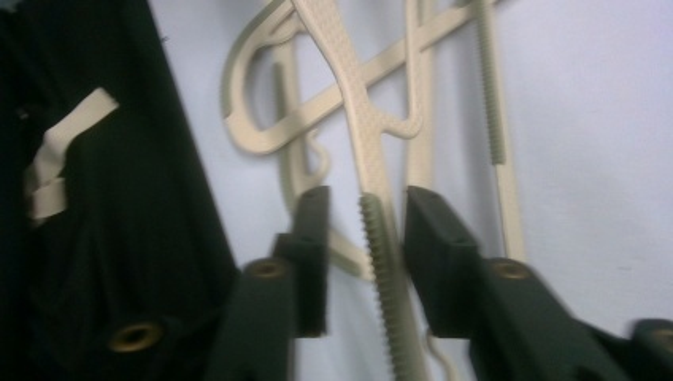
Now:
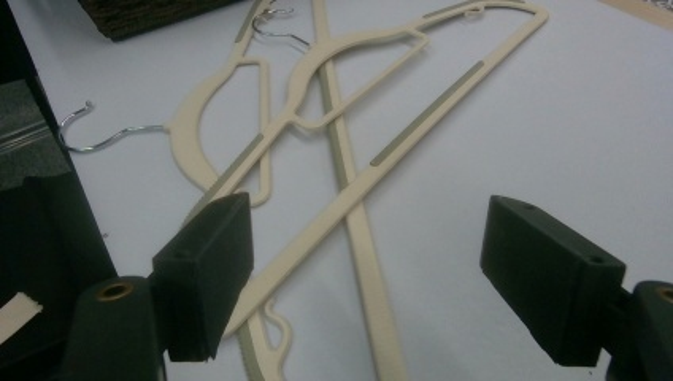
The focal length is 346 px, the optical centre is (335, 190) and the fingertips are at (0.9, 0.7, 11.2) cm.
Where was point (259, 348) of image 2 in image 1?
[297, 172]
